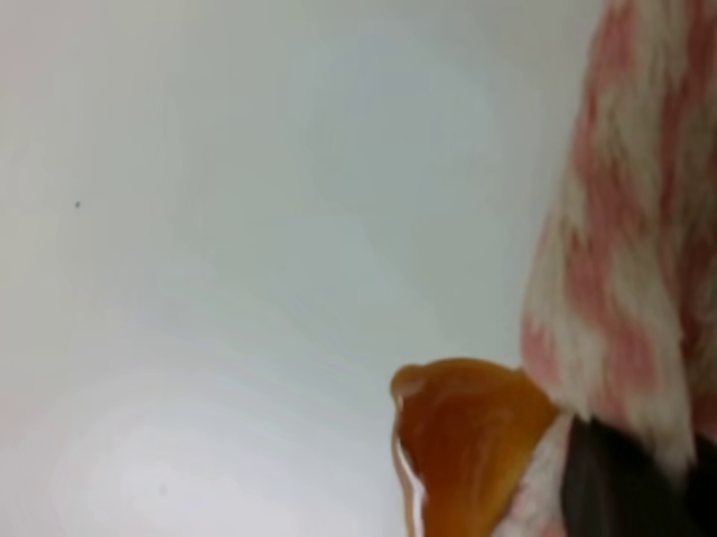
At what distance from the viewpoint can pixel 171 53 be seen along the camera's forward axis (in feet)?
0.471

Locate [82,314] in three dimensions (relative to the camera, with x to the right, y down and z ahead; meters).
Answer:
(-0.066, 0.007, 0.170)

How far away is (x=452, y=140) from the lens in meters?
0.129

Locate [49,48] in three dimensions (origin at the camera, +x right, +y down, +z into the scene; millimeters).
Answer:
(-66, -53, 153)

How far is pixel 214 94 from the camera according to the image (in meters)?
0.143

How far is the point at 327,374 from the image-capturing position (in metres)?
0.151

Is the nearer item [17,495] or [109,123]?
[109,123]

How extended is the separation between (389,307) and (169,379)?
0.060 meters

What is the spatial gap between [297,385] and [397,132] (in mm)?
61

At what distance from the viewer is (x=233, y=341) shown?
15.7cm

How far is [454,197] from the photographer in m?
0.131

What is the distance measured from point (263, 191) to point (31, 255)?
6.7cm

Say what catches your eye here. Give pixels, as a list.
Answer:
- rag [627,257]

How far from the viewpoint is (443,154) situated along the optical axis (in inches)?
5.12

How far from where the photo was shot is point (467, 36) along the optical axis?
0.123m

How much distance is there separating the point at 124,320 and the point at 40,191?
0.037 meters
